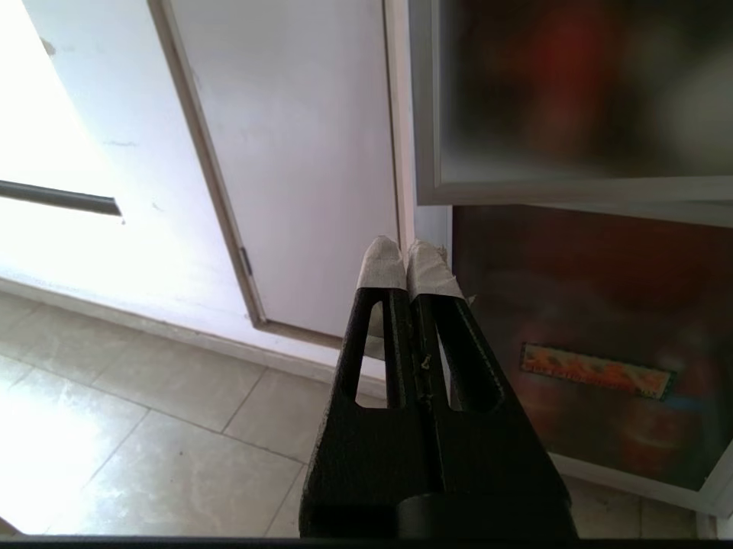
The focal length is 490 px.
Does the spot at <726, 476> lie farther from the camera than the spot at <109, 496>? no
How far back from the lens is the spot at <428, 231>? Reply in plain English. Somewhere near 3.0 feet.
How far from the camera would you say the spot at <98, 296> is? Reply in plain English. 6.6 feet.
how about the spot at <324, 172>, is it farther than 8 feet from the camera no
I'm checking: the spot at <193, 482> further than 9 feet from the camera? no
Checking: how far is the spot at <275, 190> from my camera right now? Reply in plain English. The spot at <275, 190> sits about 4.3 feet away.
